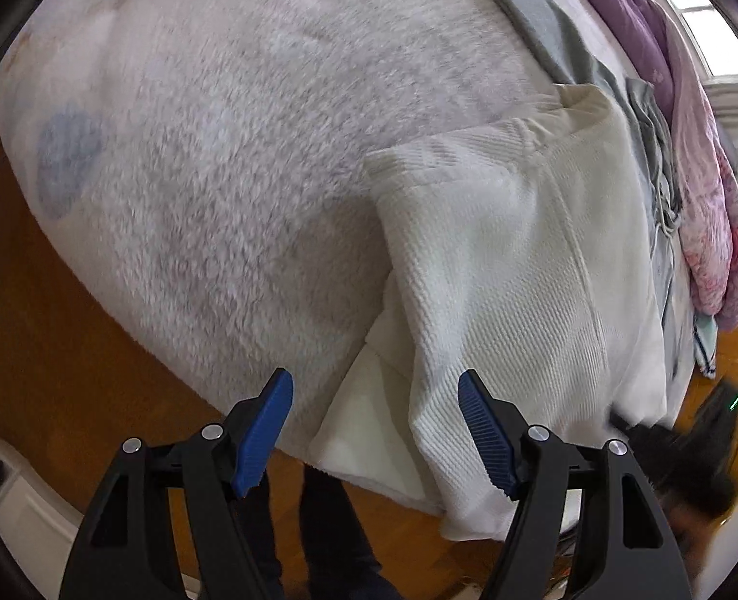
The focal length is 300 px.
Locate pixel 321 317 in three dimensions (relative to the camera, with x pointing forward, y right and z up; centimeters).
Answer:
(14.3, -2.3, -0.8)

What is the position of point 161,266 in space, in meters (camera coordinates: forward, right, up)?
(0.115, -0.099, 0.015)

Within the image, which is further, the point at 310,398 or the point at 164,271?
the point at 310,398

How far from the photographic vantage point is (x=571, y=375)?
0.164 metres

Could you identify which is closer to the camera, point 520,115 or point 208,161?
point 208,161

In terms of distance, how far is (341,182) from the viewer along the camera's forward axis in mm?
138

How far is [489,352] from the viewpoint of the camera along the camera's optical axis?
147 millimetres

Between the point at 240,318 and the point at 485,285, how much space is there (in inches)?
4.87

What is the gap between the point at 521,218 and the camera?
146 mm

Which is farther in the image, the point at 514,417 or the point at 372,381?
the point at 372,381

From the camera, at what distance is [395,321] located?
14.3cm

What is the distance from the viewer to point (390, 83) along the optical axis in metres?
0.138

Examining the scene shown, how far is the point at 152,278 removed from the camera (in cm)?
11.4

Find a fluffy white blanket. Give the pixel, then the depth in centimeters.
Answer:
(229,178), 12.0 centimeters

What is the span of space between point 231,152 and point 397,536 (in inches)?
46.52

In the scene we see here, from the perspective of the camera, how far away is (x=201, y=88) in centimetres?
10.5

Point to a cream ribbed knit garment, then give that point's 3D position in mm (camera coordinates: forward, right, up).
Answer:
(511, 275), at (148, 77, 13)

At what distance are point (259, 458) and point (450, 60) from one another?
0.242 meters

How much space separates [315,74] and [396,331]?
145 mm
